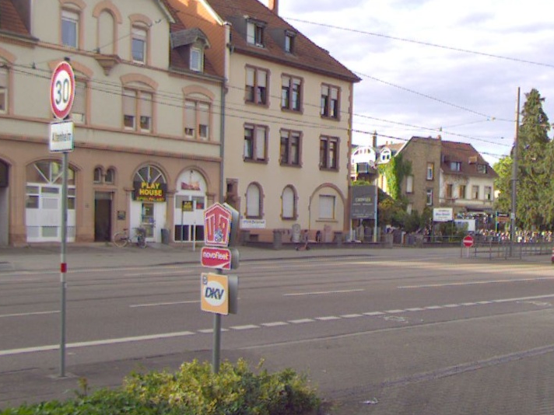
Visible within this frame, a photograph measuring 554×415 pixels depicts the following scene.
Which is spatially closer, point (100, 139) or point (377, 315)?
point (377, 315)

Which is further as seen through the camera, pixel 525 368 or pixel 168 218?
pixel 168 218

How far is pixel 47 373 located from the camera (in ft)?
27.7

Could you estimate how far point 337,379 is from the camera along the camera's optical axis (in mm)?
8634

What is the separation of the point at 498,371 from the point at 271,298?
8225mm

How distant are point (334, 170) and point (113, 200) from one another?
59.2 feet

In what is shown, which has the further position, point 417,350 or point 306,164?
point 306,164

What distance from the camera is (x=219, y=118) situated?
45103 millimetres

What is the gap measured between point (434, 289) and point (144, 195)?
24684 mm

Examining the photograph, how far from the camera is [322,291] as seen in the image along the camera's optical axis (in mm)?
18417

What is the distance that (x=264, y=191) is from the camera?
4798 centimetres

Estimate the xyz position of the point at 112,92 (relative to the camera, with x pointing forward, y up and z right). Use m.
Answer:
(39.98, 5.57, -8.33)

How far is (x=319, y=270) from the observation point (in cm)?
2532

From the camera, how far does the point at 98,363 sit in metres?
8.98

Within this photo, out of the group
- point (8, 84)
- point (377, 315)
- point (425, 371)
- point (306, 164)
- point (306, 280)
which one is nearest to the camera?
point (425, 371)

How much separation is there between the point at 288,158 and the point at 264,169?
2.21 m

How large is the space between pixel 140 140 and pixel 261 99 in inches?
381

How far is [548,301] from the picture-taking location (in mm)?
18074

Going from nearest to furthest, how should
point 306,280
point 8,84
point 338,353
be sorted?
point 338,353
point 306,280
point 8,84

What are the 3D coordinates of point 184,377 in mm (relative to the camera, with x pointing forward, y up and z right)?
(6147, -1319, -747)

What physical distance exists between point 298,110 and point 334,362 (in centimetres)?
4148

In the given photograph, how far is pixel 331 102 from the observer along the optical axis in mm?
53158

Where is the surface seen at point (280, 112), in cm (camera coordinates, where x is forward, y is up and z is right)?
(4898, 576, 27)
